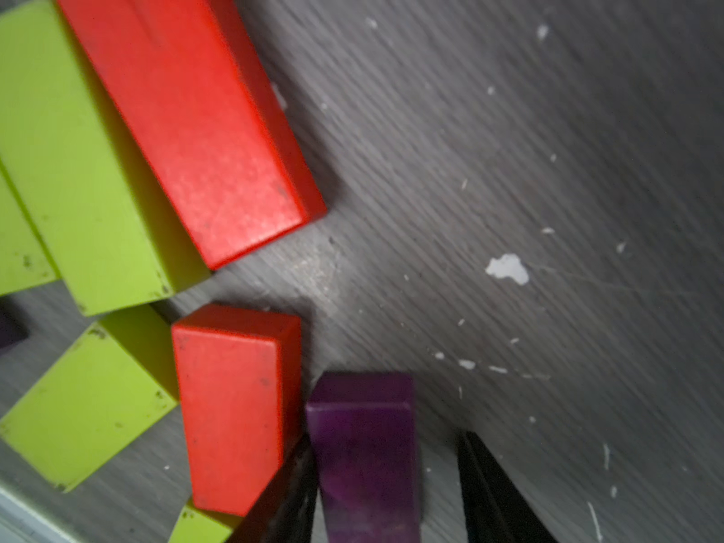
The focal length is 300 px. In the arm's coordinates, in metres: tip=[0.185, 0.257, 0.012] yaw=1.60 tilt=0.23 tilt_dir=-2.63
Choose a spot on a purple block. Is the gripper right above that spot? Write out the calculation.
Purple block: pixel (360, 406)
Going straight down, the gripper lands at: (396, 447)
Offset right in the image ~ -0.007 m
Offset up in the image ~ 0.024 m
Image right, in the arm's axes = (cos(yaw), sin(yaw)) = (cos(1.60), sin(1.60)) = (-0.029, 1.000)
Image up, in the arm's axes = (-sin(yaw), cos(yaw)) = (-1.000, -0.029)
Move = offset right * image right + offset up * image up = -0.007 * (-0.029, 1.000) + 0.024 * (-1.000, -0.029) = (-0.024, -0.008) m
Target = tip + move = (0.185, 0.257) + (-0.024, -0.008) = (0.161, 0.249) m
Distance to move = sqrt((-0.024)**2 + (-0.008)**2) = 0.025 m
Lined up (within 0.02 m)? 0.025 >= 0.02, so no
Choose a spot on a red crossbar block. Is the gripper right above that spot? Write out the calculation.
Red crossbar block: pixel (173, 57)
Going straight down, the gripper lands at: (396, 447)
Offset right in the image ~ -0.042 m
Offset up in the image ~ 0.096 m
Image right, in the arm's axes = (cos(yaw), sin(yaw)) = (cos(1.60), sin(1.60)) = (-0.029, 1.000)
Image up, in the arm's axes = (-sin(yaw), cos(yaw)) = (-1.000, -0.029)
Move = offset right * image right + offset up * image up = -0.042 * (-0.029, 1.000) + 0.096 * (-1.000, -0.029) = (-0.095, -0.045) m
Target = tip + move = (0.185, 0.257) + (-0.095, -0.045) = (0.090, 0.212) m
Distance to move = sqrt((-0.095)**2 + (-0.045)**2) = 0.105 m
Lined up (within 0.02 m)? 0.105 >= 0.02, so no
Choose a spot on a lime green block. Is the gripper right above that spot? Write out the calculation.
Lime green block: pixel (122, 250)
Going straight down, the gripper lands at: (396, 447)
Offset right in the image ~ -0.063 m
Offset up in the image ~ 0.060 m
Image right, in the arm's axes = (cos(yaw), sin(yaw)) = (cos(1.60), sin(1.60)) = (-0.029, 1.000)
Image up, in the arm's axes = (-sin(yaw), cos(yaw)) = (-1.000, -0.029)
Move = offset right * image right + offset up * image up = -0.063 * (-0.029, 1.000) + 0.060 * (-1.000, -0.029) = (-0.058, -0.065) m
Target = tip + move = (0.185, 0.257) + (-0.058, -0.065) = (0.127, 0.192) m
Distance to move = sqrt((-0.058)**2 + (-0.065)**2) = 0.087 m
Lined up (within 0.02 m)? 0.087 >= 0.02, so no
